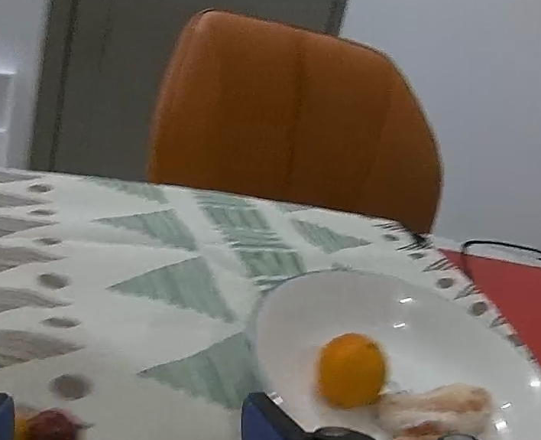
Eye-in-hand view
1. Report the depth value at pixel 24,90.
roughly 60.2 inches
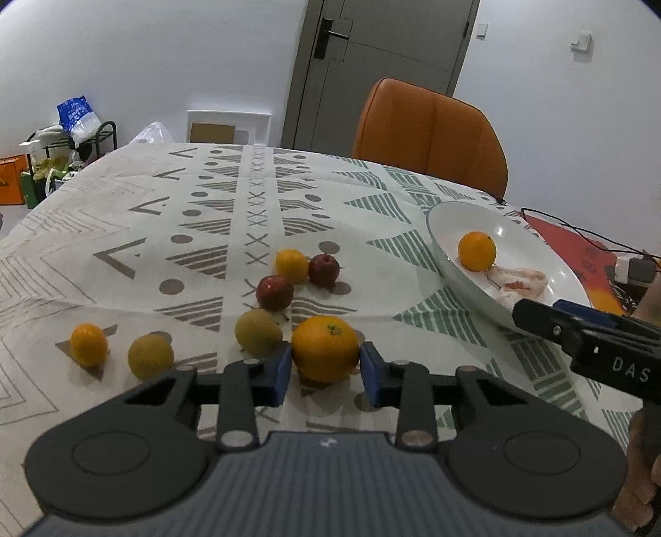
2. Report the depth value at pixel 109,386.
roughly 5.2 inches
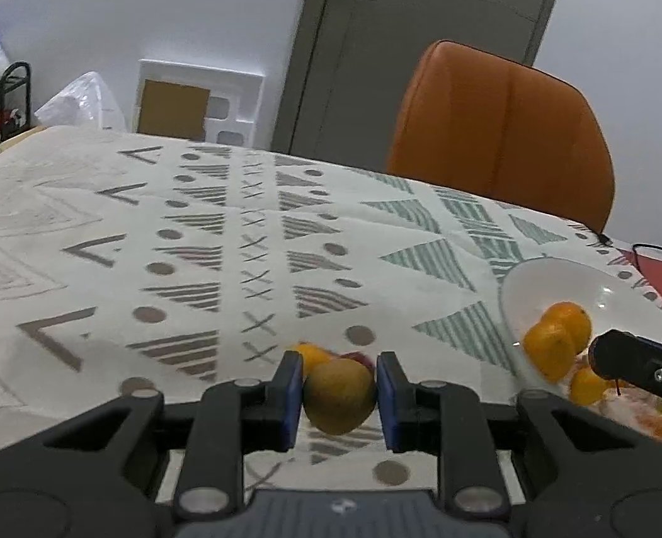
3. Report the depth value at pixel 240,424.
roughly 3.4 inches
